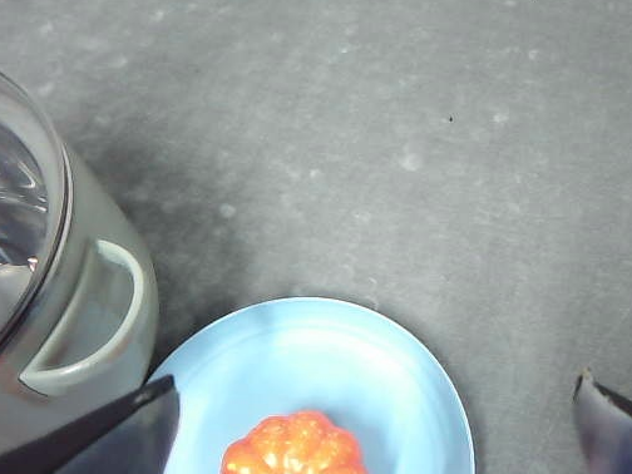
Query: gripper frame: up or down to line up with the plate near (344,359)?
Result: down
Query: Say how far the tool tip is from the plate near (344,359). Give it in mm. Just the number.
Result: 228
